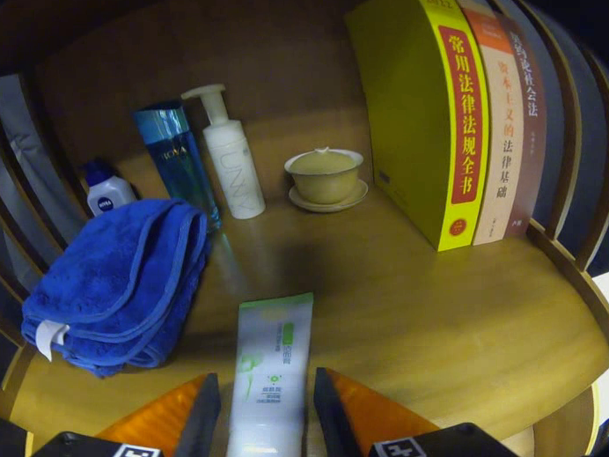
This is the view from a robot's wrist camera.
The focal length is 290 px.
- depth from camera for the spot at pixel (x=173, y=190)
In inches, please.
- ~12.6in
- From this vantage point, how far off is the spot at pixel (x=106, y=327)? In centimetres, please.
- ~17.2cm
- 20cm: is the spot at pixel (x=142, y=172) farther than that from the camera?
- yes
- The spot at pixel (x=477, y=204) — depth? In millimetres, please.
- ~244mm
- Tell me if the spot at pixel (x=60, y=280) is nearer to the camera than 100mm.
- no
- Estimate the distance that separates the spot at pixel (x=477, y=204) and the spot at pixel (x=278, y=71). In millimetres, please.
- ~290mm
